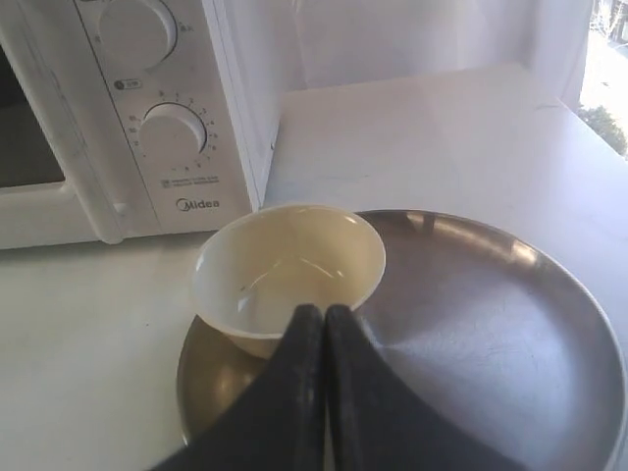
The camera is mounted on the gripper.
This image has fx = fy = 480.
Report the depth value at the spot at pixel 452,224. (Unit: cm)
36.3 cm
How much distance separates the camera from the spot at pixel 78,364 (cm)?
31.3 cm
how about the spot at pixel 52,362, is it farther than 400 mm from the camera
no
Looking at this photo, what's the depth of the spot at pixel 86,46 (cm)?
31.2 cm
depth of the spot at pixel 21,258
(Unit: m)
0.424 m
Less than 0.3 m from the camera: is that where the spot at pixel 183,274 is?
no
